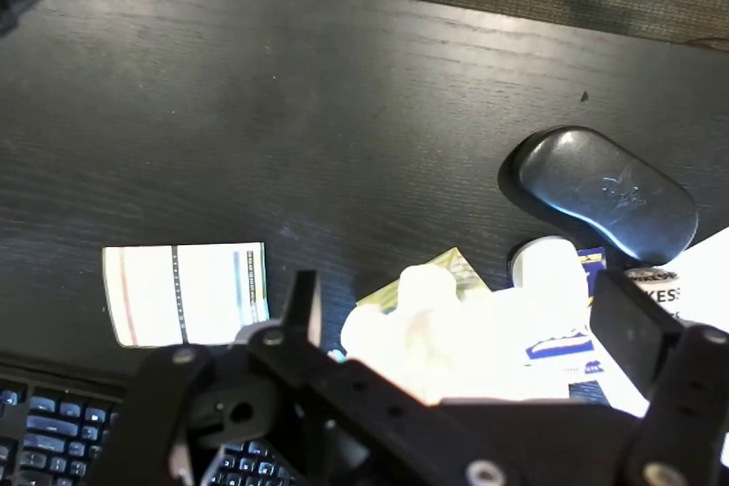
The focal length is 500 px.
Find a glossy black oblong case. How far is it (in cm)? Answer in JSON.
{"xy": [601, 193], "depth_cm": 42.5}
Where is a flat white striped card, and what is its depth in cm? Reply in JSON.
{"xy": [190, 296], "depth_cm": 47.9}
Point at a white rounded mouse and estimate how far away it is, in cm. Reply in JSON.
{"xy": [547, 264], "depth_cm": 45.7}
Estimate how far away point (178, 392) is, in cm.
9.7
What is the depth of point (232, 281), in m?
0.477
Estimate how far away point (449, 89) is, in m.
0.449
